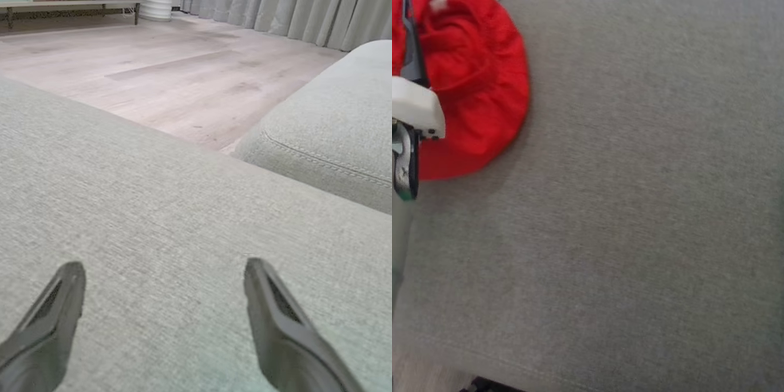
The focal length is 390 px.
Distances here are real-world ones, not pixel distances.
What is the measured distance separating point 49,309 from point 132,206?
0.360 ft

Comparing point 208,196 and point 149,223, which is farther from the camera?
point 208,196

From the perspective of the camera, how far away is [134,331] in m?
0.122

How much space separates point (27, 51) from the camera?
6.219ft

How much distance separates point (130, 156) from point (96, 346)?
154 millimetres

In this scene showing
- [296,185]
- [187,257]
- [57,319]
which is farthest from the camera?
[296,185]

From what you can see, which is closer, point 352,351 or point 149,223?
point 352,351

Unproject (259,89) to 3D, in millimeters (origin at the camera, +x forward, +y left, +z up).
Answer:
(1944, -289, 494)

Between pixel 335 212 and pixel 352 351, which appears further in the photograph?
pixel 335 212

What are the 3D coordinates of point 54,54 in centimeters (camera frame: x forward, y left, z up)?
(191.9, 68.2, 67.8)

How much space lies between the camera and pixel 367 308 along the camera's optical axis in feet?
0.509

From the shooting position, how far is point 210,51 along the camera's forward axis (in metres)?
2.529

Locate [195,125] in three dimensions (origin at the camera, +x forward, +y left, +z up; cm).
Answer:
(140.4, 0.6, 24.2)

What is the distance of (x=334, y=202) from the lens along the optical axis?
0.855ft

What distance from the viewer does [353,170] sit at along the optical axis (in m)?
0.423

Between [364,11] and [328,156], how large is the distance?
3.233 meters

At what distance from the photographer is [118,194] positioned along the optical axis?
0.652 ft

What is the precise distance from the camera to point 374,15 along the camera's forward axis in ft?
10.368

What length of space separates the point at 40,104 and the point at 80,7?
9.806 ft

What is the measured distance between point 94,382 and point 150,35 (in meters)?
2.787

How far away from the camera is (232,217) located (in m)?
0.201

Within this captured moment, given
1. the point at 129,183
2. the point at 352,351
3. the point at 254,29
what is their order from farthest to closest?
the point at 254,29 → the point at 129,183 → the point at 352,351

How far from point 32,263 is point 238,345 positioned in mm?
80
